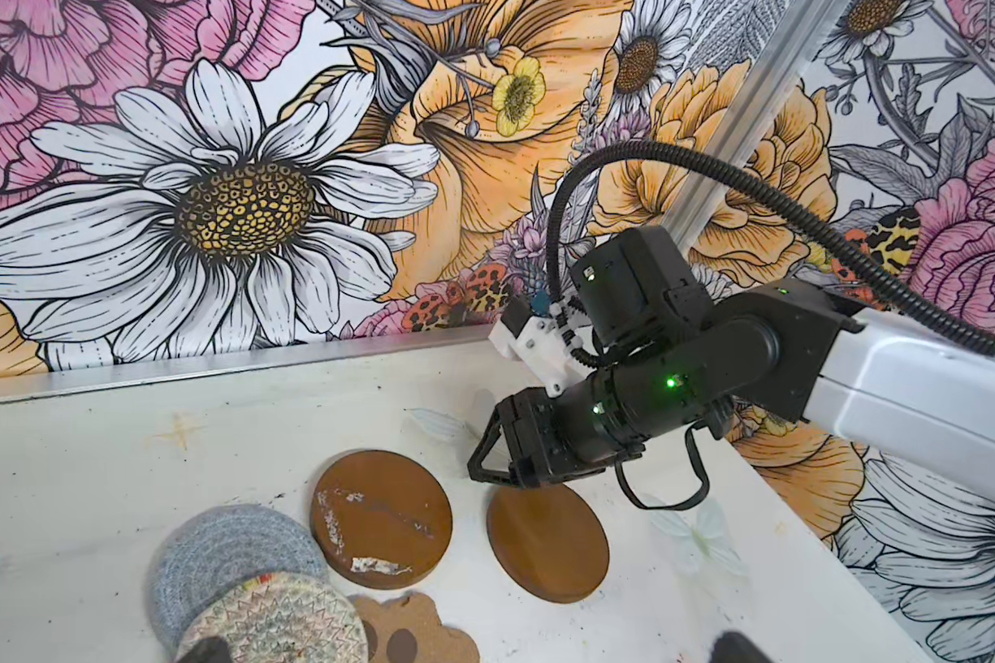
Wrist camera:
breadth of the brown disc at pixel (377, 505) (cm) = 10.7
